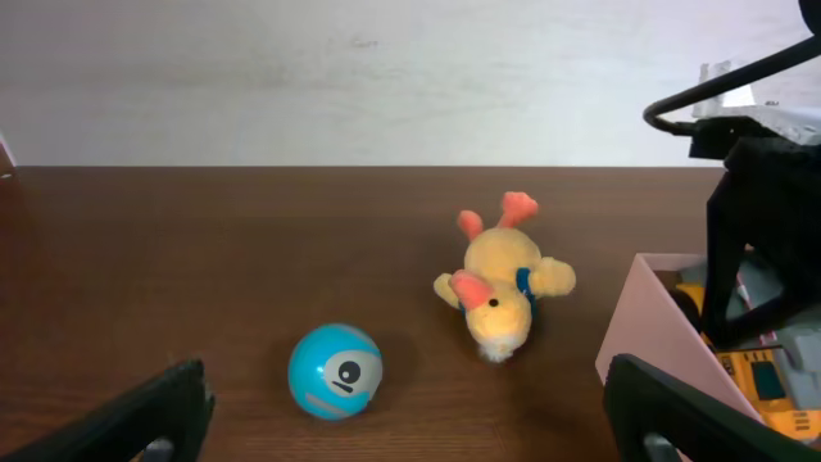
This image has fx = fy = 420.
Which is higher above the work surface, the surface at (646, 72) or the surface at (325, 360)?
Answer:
the surface at (646, 72)
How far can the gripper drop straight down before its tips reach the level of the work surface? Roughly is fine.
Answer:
169 millimeters
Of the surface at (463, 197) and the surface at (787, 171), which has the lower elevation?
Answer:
the surface at (463, 197)
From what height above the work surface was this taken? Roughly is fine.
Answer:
249 millimeters
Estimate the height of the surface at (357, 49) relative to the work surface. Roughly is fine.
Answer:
160 millimeters
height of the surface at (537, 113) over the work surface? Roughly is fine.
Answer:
80 millimeters
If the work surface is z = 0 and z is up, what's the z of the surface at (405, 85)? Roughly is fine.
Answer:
117 millimeters
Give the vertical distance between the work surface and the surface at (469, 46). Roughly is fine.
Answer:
166 millimeters
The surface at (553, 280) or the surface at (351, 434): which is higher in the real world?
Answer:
the surface at (553, 280)
